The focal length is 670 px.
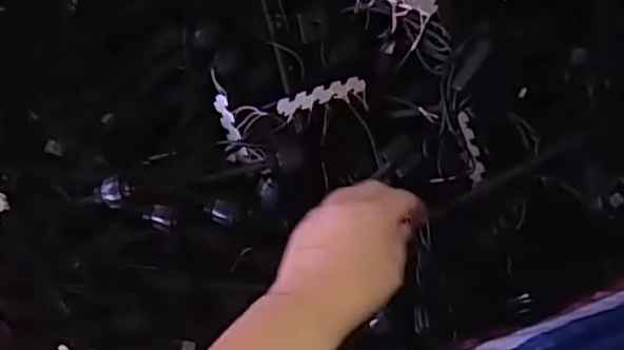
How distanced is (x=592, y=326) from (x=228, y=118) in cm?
33.3

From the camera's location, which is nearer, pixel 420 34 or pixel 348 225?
pixel 348 225

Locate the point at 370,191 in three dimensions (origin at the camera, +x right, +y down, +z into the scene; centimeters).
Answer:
(3.9, 1.1, 44.4)

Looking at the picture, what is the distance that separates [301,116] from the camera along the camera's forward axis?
0.555 meters

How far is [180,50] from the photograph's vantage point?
1.951 feet

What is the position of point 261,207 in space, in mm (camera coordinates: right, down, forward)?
(-42, 27, 563)

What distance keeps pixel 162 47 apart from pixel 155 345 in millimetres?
265

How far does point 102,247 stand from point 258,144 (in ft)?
0.527

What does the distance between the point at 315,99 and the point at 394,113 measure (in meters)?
0.070

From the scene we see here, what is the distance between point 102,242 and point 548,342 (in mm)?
368

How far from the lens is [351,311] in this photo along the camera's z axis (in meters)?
0.394

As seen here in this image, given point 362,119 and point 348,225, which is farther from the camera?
point 362,119

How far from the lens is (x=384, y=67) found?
0.566 m

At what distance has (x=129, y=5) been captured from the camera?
0.624m

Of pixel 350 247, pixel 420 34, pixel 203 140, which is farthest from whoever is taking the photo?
pixel 203 140

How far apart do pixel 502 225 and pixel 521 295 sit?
0.081 m

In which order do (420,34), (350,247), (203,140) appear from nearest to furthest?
(350,247), (420,34), (203,140)

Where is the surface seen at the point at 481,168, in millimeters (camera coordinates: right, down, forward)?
(140, -6, 550)

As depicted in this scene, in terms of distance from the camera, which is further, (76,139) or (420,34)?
(76,139)

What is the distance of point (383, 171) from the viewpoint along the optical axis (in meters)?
0.550

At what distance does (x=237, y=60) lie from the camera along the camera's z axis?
588 mm

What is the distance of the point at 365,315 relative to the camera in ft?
1.310

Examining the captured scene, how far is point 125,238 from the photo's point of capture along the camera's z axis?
571 millimetres
